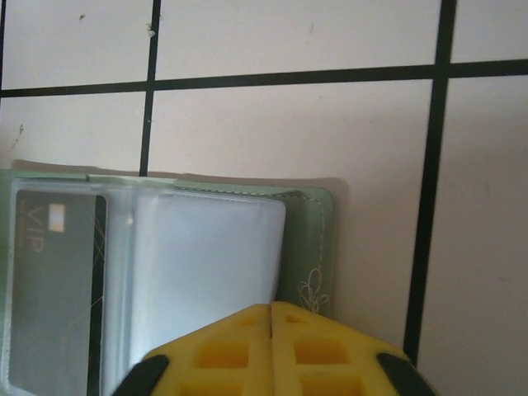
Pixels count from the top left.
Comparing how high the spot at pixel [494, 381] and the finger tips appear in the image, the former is lower.
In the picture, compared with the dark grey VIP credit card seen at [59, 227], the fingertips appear lower.
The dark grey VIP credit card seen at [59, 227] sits 4 in from the gripper's fingertips.
